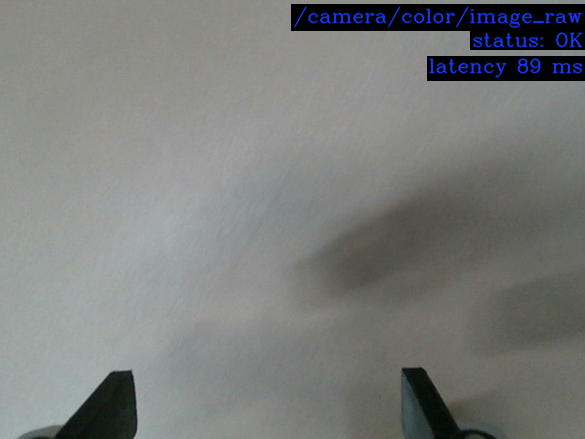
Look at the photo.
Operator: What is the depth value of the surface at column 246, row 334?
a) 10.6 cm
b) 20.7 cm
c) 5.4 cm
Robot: b
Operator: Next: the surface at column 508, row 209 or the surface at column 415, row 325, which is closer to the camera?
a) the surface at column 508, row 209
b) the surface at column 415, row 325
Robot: a
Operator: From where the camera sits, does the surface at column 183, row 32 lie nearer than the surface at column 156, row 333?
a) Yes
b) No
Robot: a
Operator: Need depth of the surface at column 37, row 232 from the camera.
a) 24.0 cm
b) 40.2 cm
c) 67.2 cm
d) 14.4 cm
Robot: a
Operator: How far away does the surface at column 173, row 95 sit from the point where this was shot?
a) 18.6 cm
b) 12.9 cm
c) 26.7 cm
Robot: a
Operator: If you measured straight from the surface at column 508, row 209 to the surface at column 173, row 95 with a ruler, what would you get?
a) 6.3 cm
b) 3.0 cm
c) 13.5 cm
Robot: c
